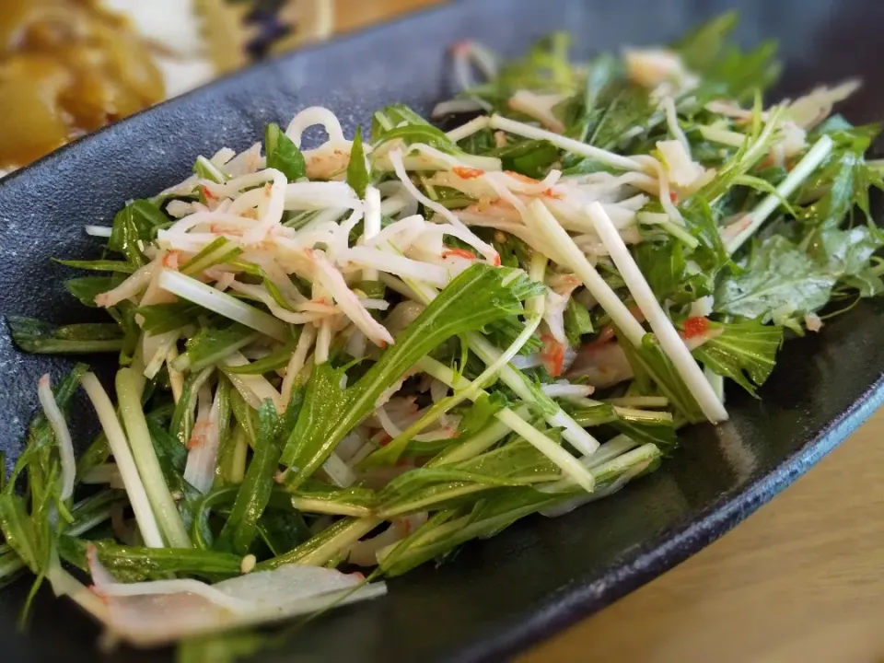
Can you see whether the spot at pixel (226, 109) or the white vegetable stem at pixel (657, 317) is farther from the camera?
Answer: spot at pixel (226, 109)
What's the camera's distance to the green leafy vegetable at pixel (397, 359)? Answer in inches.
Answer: 7.4
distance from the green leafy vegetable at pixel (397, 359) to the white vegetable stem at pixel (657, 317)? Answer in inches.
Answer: 2.0
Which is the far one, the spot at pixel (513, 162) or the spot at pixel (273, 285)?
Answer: spot at pixel (513, 162)
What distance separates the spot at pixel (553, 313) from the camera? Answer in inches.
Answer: 7.9
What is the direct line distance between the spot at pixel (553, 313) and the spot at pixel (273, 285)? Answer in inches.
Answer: 2.0
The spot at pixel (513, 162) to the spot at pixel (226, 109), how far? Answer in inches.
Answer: 2.6
